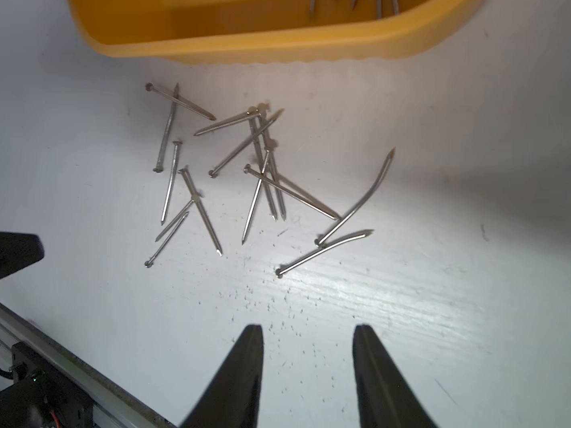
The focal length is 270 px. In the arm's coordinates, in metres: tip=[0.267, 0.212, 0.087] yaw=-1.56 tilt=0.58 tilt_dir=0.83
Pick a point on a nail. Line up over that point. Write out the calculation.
Nail: pixel (365, 233)
Going straight down, the gripper lands at: (363, 262)
Offset right in the image: about 0.001 m
Offset up in the image: about 0.018 m
Image right, in the arm's axes = (cos(yaw), sin(yaw)) = (cos(-1.56), sin(-1.56)) = (0.011, -1.000)
Image up, in the arm's axes = (-sin(yaw), cos(yaw)) = (1.000, 0.011)
Move = offset right * image right + offset up * image up = 0.001 * (0.011, -1.000) + 0.018 * (1.000, 0.011) = (0.018, -0.001) m
Goal = tip + move = (0.267, 0.212) + (0.018, -0.001) = (0.285, 0.211) m
Distance to move = sqrt(0.018^2 + (-0.001)^2) = 0.018 m
Lined up before moving (within 0.02 m)? 0.018 < 0.02, so yes
